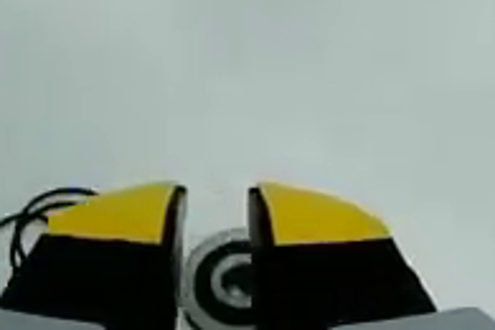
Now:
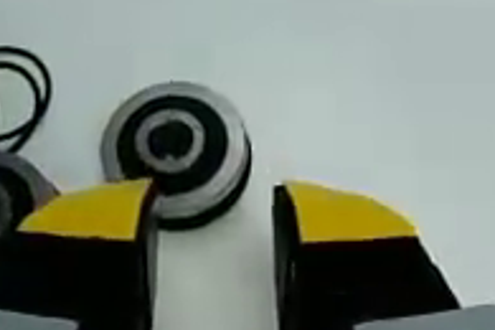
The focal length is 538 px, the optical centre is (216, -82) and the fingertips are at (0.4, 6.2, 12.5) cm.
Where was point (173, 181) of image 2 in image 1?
[233, 313]
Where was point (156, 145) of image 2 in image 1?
[226, 284]
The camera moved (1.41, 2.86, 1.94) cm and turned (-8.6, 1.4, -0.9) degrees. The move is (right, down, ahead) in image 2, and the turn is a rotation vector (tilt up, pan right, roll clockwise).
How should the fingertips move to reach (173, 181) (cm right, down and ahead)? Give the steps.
In image 1: (233, 313)
Lens distortion: too large to triangulate
Depth: about 13.1 cm
Right of the camera: about -1.1 cm
Down from the camera: about 7.0 cm
From the fingertips = (right, down, depth) - fingertips = (-1.1, 7.0, 13.1) - (0.4, 6.2, 12.5) = (-1.5, 0.8, 0.6) cm
Between the fingers? maybe
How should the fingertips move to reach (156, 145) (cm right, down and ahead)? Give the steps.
In image 1: (226, 284)
Lens distortion: too large to triangulate
Depth: about 13.9 cm
Right of the camera: about -1.7 cm
Down from the camera: about 6.3 cm
From the fingertips = (right, down, depth) - fingertips = (-1.7, 6.3, 13.9) - (0.4, 6.2, 12.5) = (-2.1, 0.1, 1.4) cm
Between the fingers? maybe
